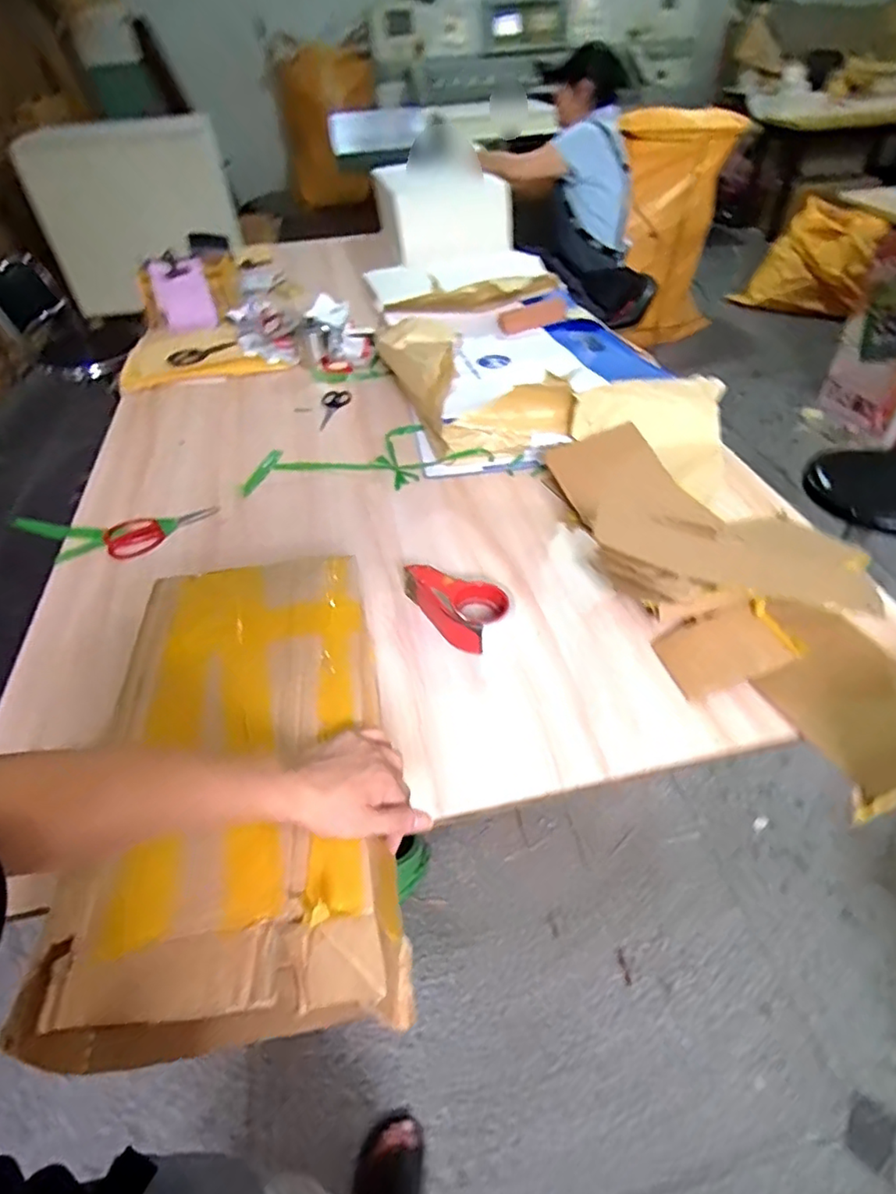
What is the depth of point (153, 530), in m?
1.01
